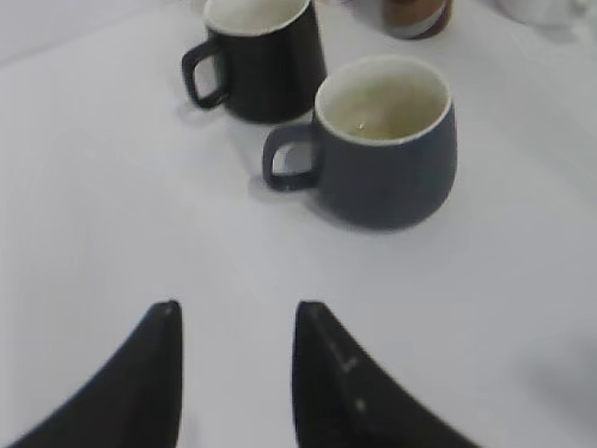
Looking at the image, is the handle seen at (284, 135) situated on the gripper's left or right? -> Right, I think.
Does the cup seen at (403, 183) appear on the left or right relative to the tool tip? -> Looks like right.
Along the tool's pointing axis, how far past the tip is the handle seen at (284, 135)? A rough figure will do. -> 25 centimetres forward.
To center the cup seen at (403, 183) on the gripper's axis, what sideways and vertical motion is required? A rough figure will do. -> Move 10 centimetres right and 5 centimetres down.
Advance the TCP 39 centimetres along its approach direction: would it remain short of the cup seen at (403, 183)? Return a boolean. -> false
